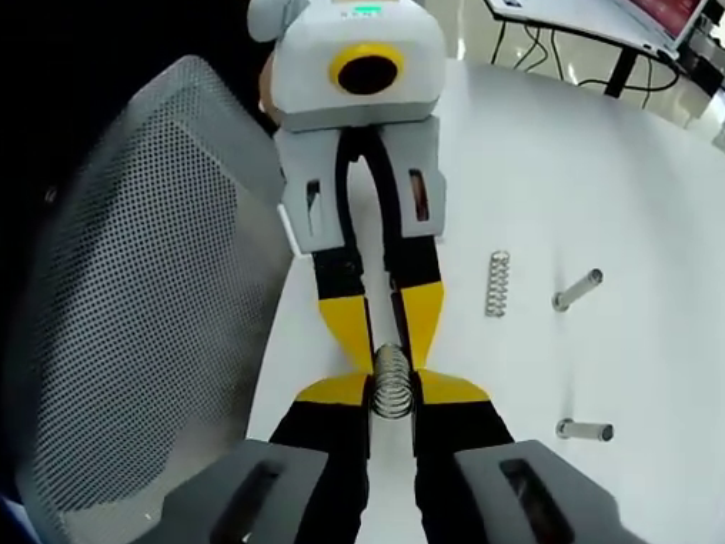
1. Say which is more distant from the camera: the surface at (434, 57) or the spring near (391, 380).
spring near (391, 380)
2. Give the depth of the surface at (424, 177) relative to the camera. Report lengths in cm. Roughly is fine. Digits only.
14
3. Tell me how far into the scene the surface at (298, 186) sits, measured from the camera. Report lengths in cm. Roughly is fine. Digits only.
13
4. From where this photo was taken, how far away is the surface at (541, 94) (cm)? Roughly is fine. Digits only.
31
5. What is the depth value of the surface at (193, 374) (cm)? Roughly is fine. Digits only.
21
